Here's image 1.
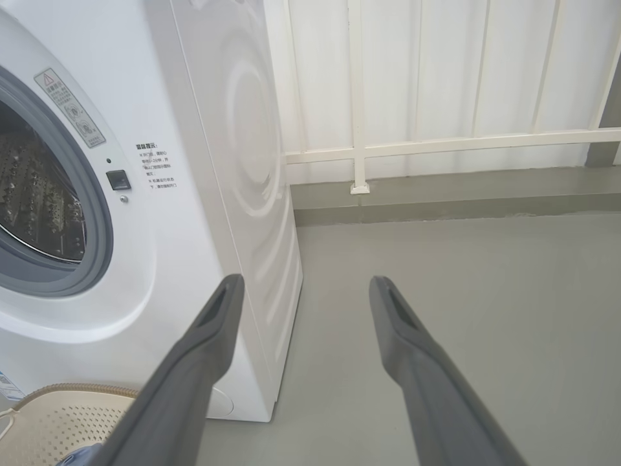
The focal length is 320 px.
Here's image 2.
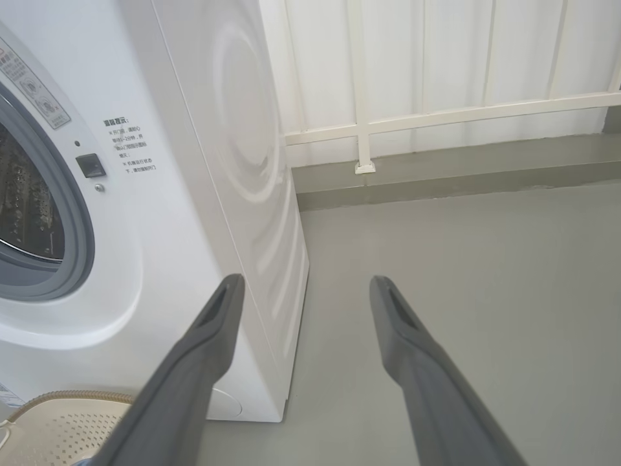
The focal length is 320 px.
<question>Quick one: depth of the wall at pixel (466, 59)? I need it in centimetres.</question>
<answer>93.8 centimeters</answer>
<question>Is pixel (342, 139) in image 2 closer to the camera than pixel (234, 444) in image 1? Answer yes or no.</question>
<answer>no</answer>
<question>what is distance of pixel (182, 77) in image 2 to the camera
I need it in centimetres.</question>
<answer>27.4 centimeters</answer>
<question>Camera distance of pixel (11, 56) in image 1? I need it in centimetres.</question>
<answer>27.7 centimeters</answer>
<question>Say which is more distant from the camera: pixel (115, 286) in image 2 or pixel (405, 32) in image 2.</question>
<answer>pixel (405, 32) in image 2</answer>
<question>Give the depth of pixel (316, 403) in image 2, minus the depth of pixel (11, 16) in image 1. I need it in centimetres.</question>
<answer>27.9 centimeters</answer>
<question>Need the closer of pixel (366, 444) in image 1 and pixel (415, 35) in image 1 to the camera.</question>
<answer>pixel (366, 444) in image 1</answer>
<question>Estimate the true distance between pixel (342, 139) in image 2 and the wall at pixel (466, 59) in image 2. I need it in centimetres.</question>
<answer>43.2 centimeters</answer>
